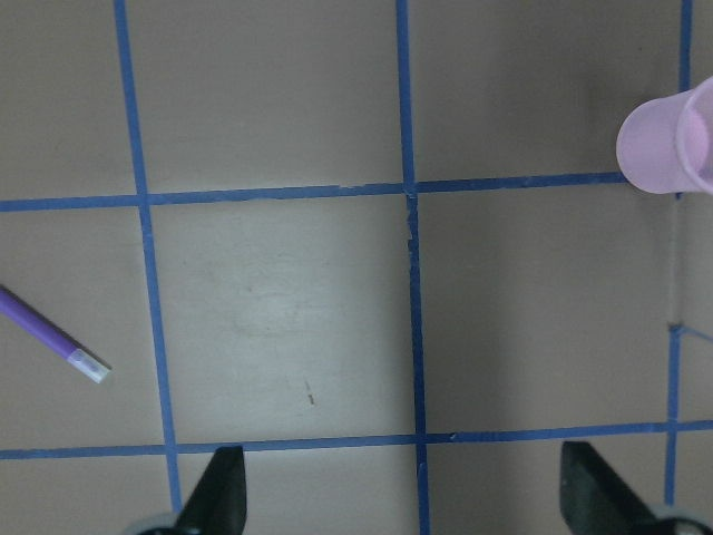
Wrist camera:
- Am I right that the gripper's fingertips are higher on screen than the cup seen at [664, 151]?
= No.
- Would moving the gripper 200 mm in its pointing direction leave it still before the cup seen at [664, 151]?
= Yes.
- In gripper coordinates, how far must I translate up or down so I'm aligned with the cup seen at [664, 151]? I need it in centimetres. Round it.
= 12 up
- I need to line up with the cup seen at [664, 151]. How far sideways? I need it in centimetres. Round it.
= 21 right
